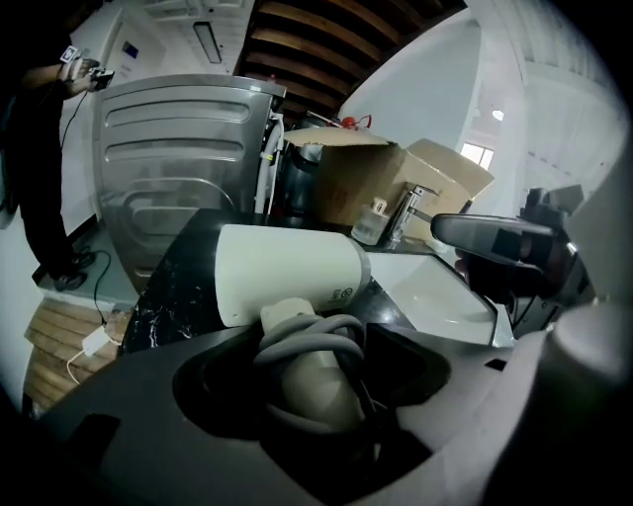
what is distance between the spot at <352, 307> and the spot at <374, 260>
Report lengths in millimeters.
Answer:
I'd say 178 mm.
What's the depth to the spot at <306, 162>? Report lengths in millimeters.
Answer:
It's about 1105 mm away.
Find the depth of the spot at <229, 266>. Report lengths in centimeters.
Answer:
That's 8.6 cm.
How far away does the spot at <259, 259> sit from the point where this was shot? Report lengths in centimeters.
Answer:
Somewhere near 9.4 cm.
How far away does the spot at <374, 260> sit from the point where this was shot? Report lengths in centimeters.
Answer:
Estimated at 30.9 cm.
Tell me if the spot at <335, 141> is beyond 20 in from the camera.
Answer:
No
